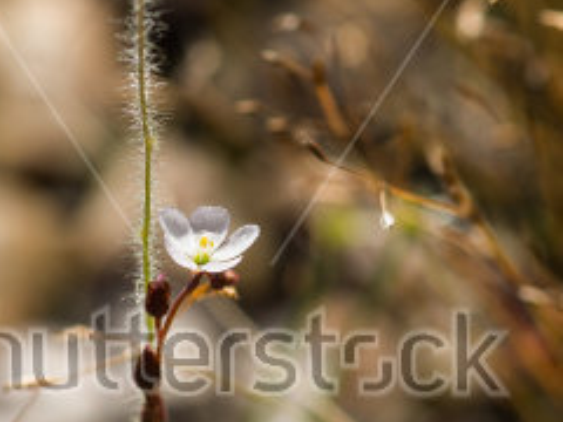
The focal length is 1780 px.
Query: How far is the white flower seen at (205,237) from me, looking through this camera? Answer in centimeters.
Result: The white flower seen at (205,237) sits about 20.3 centimeters away.
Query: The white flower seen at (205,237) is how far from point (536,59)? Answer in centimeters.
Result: It's about 9.2 centimeters.
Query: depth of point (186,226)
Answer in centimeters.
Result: The depth is 20.1 centimeters.
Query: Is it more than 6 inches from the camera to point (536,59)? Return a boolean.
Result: True
